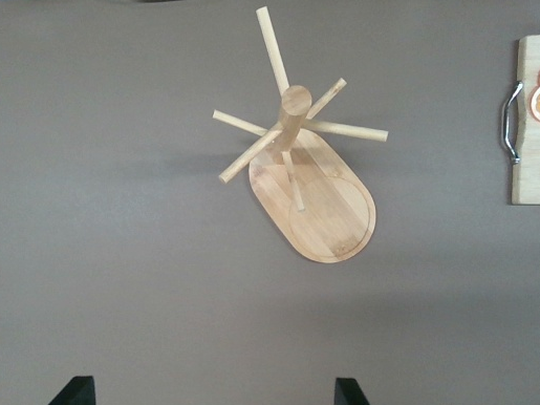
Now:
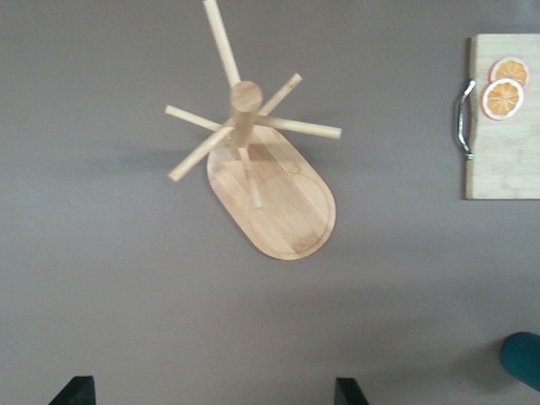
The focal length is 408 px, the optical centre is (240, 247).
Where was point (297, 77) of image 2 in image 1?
[341, 81]
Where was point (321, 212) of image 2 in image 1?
[361, 216]
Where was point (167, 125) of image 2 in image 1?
[213, 129]
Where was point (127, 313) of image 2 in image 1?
[168, 311]
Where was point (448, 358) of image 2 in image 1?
[491, 367]
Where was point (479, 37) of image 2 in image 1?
[528, 38]
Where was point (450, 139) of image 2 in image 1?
[496, 142]
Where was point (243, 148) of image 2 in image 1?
[287, 152]
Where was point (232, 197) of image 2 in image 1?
[273, 200]
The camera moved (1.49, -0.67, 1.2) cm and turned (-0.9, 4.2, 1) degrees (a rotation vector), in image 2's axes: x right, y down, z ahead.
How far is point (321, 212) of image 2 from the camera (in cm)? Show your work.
Match in image 1: (361, 216)
Lens distortion: small
Without the rotation = (361, 216) rotated by (0.9, -4.2, -1) degrees = (329, 208)
Parallax in x = 329 − 321 = 8 px, too small to triangulate
Estimated depth ≈ 60.1 cm
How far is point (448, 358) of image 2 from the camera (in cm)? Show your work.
Match in image 1: (491, 367)
Lens distortion: small
Without the rotation = (491, 367) rotated by (0.9, -4.2, -1) degrees = (452, 351)
Parallax in y = 351 − 358 = -7 px, too small to triangulate
Estimated depth ≈ 63.8 cm
